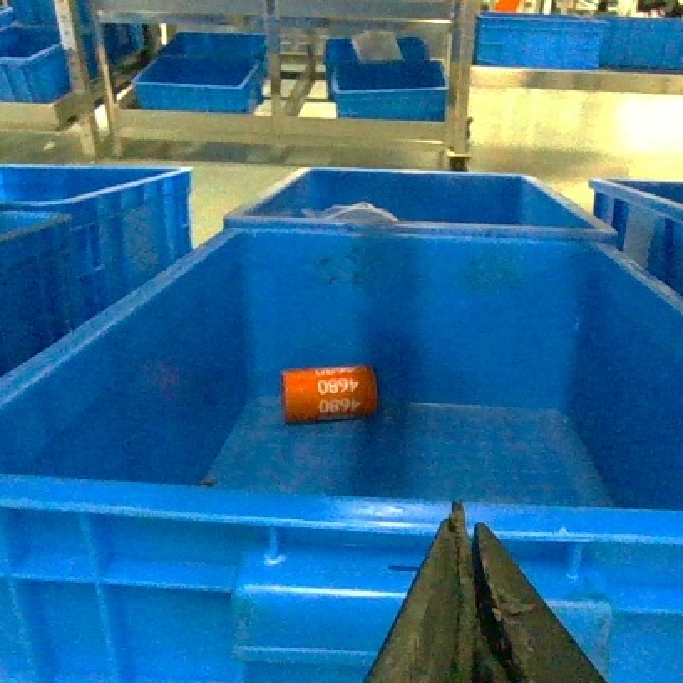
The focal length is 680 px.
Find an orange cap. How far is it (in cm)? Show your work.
Location: (317, 394)
Edges: (281, 397), (375, 390)
Size in the image = √((375 - 281)² + (397 - 390)²) = 94 px
Actual size ≈ 8.1 cm
Depth = focal length × actual size / size in the image = 680 × 8.1 / 94 = 58.6 cm
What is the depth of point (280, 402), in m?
0.613
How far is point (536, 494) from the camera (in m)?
0.514
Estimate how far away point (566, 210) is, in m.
0.734
